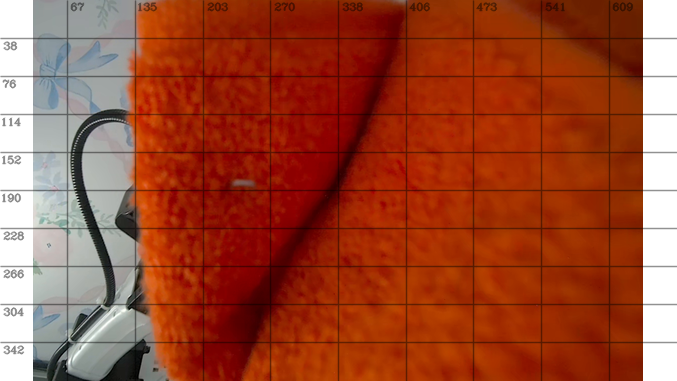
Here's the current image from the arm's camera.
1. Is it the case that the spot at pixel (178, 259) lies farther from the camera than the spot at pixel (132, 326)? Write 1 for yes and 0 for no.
0
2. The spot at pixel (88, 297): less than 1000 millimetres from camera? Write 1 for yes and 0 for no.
1
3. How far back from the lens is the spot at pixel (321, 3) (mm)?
57
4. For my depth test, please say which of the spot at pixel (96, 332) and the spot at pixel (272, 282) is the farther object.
spot at pixel (96, 332)
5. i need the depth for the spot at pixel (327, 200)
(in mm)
65
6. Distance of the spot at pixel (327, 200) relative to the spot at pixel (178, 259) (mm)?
28
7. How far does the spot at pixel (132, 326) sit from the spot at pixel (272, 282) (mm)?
398
